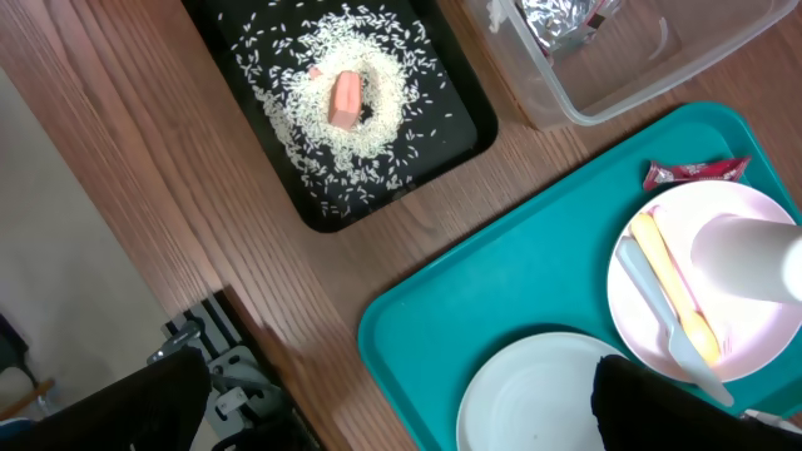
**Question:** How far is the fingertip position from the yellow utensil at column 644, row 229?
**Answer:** approx 35.4 centimetres

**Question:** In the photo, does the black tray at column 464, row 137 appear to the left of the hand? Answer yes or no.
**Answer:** no

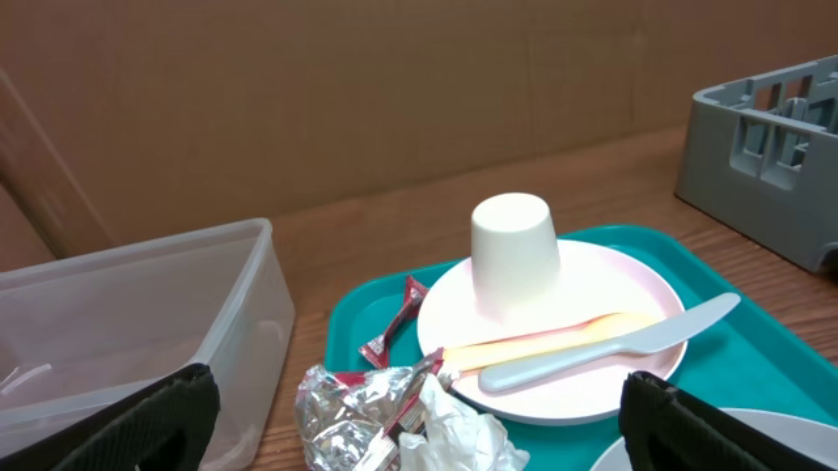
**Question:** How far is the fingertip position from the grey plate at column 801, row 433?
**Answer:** approx 22.7 centimetres

